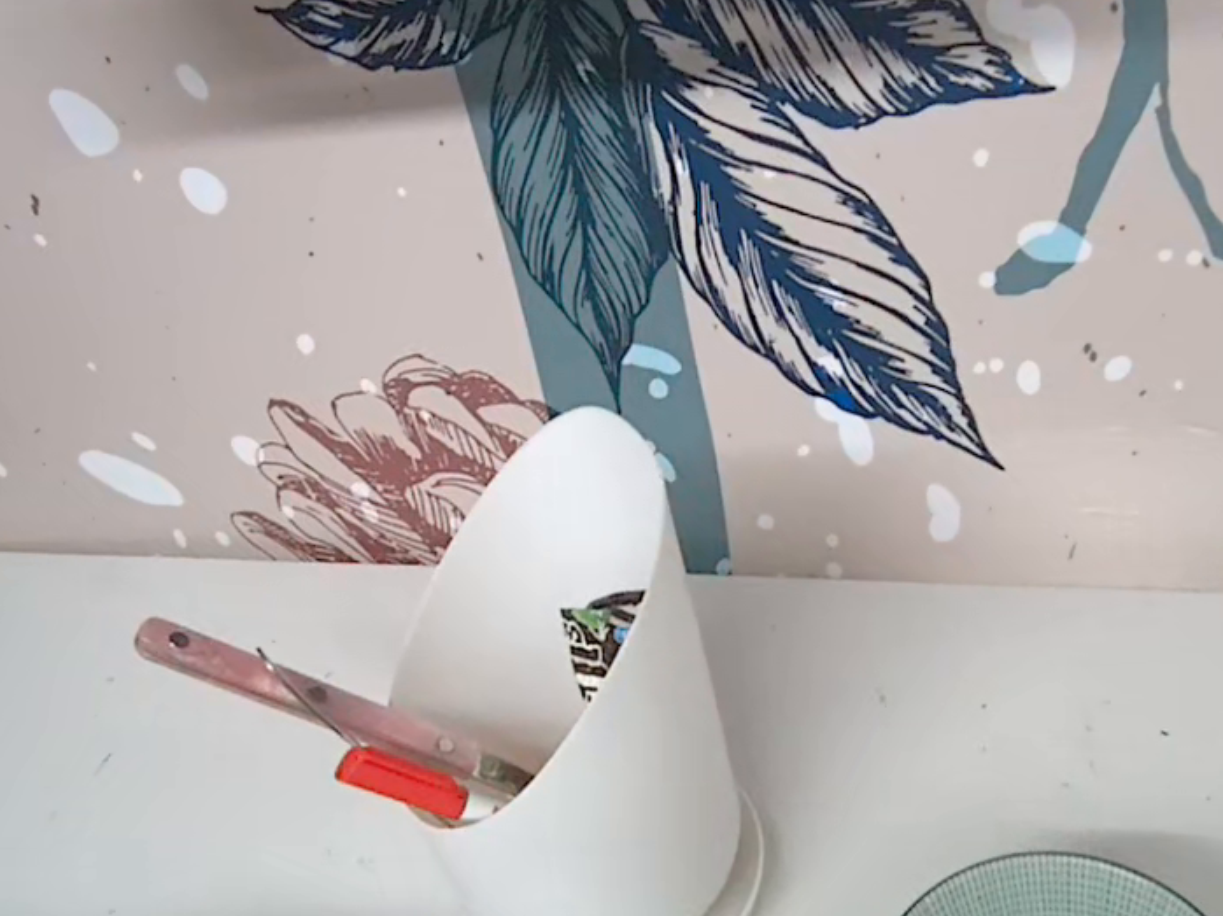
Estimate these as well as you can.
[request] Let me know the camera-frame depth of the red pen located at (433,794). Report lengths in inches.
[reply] The red pen located at (433,794) sits 15 inches from the camera.
